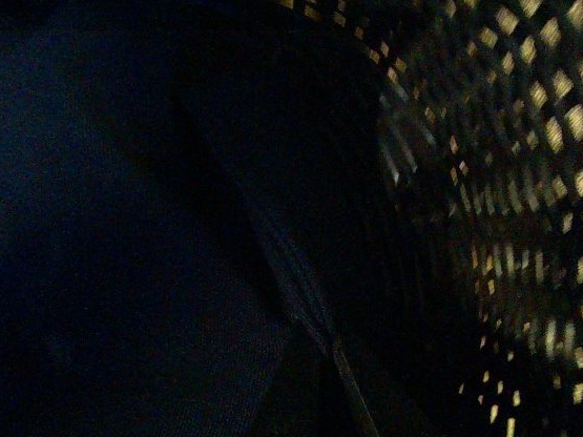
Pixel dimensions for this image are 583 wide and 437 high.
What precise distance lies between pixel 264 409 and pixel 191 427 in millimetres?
33

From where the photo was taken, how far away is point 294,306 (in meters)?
0.094

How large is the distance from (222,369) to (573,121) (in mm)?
119

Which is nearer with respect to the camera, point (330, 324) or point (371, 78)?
point (330, 324)

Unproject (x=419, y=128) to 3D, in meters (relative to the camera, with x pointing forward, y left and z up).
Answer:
(0.187, -0.056, 0.039)

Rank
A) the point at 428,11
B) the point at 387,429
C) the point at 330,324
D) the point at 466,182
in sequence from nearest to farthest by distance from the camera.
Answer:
the point at 387,429 → the point at 330,324 → the point at 428,11 → the point at 466,182

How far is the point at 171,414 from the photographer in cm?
9.3

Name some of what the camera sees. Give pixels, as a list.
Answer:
- clothes (96, 236)

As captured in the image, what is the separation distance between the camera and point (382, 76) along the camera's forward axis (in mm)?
184

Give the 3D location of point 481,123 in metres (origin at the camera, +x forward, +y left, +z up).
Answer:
(0.158, -0.070, 0.035)

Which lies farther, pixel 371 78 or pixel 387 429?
pixel 371 78

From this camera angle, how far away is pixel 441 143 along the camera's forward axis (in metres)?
0.182

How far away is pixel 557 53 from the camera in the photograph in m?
0.119

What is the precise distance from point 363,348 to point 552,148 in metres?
0.096

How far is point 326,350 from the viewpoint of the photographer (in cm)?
8.4

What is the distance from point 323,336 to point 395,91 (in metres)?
0.132

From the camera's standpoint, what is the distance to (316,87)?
19.3cm

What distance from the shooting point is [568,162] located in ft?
0.426
